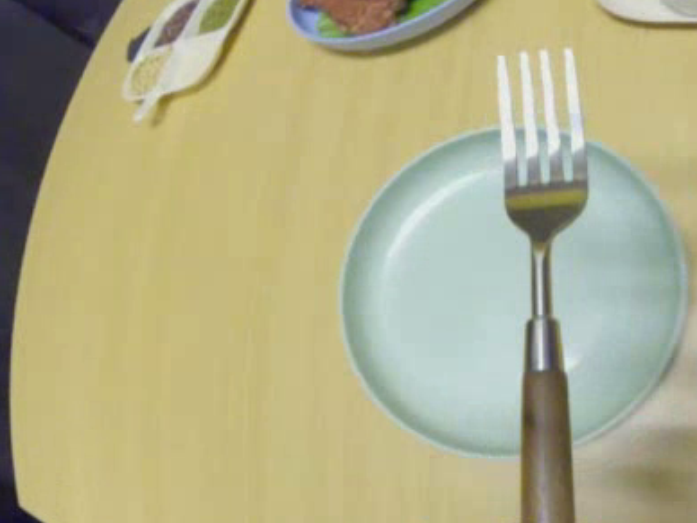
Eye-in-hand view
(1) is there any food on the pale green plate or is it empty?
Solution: the pale green plate has no food on it.
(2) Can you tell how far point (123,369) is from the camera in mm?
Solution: 498 mm.
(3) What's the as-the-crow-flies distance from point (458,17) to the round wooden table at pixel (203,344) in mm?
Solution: 352 mm.
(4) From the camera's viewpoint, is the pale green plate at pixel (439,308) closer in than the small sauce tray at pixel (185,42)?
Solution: Yes.
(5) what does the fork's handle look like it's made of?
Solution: brown wood
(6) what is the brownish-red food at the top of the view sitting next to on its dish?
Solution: it's next to some green leafy stuff.
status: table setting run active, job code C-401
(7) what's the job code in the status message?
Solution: the job code is C-401.
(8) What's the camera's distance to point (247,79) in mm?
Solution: 528 mm.
